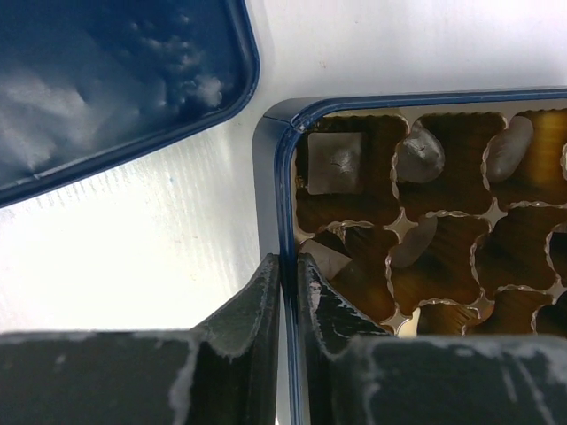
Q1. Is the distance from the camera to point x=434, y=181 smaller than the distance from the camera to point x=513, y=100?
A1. Nope

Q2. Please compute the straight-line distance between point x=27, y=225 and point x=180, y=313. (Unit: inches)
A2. Somewhere around 3.0 inches.

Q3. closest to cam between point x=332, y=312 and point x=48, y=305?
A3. Point x=332, y=312 is nearer the lens.

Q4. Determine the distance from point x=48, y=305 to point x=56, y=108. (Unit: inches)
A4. About 3.4 inches, straight-line.

